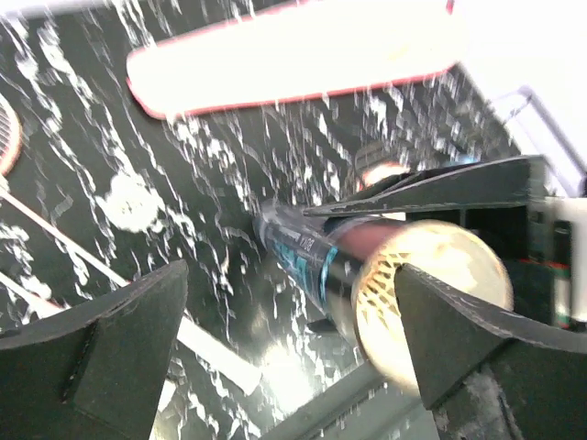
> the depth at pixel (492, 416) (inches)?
3 inches
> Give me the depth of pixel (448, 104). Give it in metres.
0.73 metres
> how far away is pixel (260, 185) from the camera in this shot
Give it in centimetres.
56 centimetres
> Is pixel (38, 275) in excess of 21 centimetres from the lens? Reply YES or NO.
YES
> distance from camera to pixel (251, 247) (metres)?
0.52 metres
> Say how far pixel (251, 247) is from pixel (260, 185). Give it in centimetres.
10 centimetres
